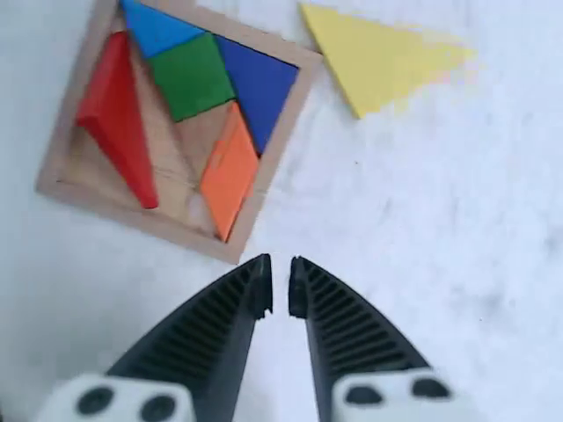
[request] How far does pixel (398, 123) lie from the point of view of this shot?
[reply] 218 millimeters.
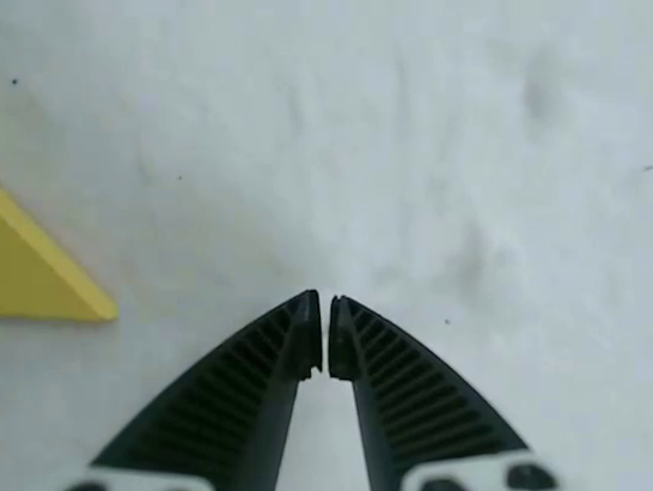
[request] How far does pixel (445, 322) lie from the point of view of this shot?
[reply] 137 millimeters.
